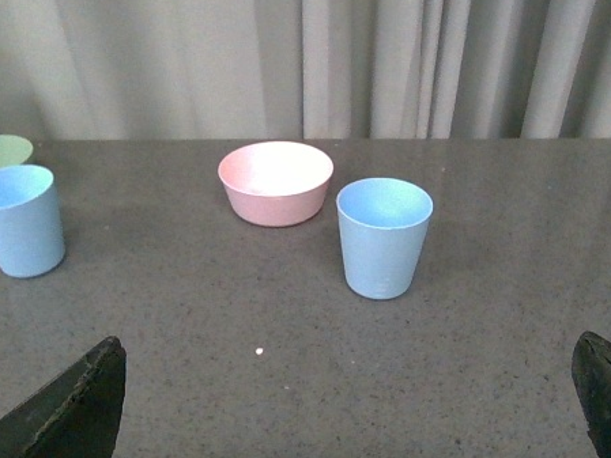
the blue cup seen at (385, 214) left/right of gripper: right
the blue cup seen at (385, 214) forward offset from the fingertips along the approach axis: 347 mm
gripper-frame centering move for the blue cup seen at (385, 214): right by 64 mm, down by 160 mm
